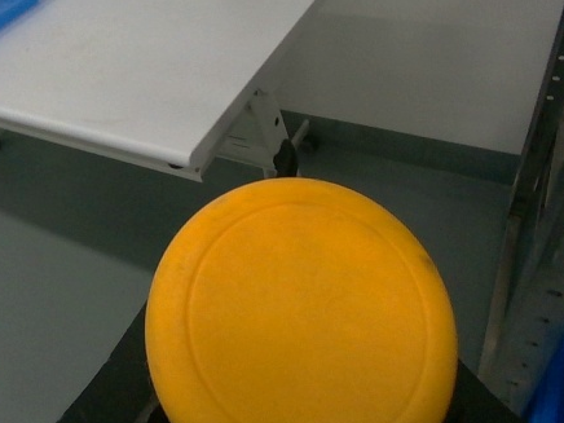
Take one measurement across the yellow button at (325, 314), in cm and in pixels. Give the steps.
True size ~ 4.1 cm
Edges: (145, 314), (453, 314)
Size in pixels = 453 - 145 = 308 px
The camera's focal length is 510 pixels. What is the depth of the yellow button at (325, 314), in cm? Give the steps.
Distance = focal length * true size / size in pixels = 510 * 4.1 / 308 = 6.8 cm
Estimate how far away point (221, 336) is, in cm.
6.4
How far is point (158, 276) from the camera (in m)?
0.069
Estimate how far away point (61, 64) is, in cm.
85.1
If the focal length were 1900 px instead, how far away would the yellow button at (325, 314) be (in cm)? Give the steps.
Distance = focal length * true size / size in pixels = 1900 * 4.1 / 308 = 25.3 cm
